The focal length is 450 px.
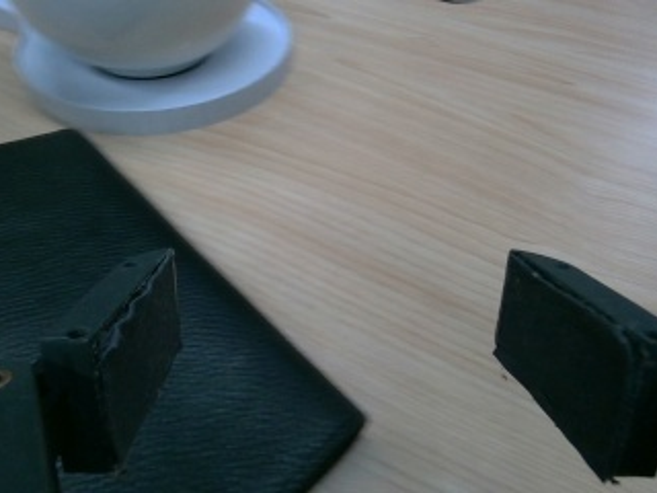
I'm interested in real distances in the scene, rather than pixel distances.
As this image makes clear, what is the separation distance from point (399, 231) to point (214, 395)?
0.109m

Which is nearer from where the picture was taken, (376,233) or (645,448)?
(645,448)

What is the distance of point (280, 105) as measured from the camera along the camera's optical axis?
0.258 metres

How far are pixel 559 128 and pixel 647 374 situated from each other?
0.232 metres

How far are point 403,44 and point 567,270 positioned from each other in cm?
27.1

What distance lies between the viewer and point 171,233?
0.176m

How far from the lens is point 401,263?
0.191 meters

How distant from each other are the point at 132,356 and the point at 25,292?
106 millimetres

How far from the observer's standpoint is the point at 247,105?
0.824 ft

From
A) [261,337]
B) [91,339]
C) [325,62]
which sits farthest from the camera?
[325,62]

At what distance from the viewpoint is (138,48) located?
0.213 m

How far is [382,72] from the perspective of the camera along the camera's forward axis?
0.950 feet

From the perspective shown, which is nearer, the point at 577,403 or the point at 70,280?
the point at 577,403

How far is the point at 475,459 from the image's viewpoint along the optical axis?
0.472 feet

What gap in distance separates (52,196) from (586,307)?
0.191 m

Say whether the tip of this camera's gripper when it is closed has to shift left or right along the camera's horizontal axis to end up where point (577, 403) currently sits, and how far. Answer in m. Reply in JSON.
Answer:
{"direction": "right", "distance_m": 0.040}

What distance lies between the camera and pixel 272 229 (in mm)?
198

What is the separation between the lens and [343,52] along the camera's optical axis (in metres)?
0.303

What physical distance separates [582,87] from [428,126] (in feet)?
0.386

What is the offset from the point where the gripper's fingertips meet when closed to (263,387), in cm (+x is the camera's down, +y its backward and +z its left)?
(3.7, -2.3, 2.1)

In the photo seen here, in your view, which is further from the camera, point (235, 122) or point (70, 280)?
point (235, 122)

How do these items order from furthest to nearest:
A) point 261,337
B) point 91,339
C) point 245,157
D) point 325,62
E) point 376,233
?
1. point 325,62
2. point 245,157
3. point 376,233
4. point 261,337
5. point 91,339

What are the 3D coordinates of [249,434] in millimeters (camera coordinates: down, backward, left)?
(54, -127, 23)

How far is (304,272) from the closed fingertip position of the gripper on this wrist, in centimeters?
7.3

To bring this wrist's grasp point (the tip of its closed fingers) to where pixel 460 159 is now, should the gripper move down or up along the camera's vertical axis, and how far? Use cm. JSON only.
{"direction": "up", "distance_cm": 5.2}

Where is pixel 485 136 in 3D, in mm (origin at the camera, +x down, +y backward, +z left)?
(-61, -253, -87)

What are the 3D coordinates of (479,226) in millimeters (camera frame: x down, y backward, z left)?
(-9, -209, -69)
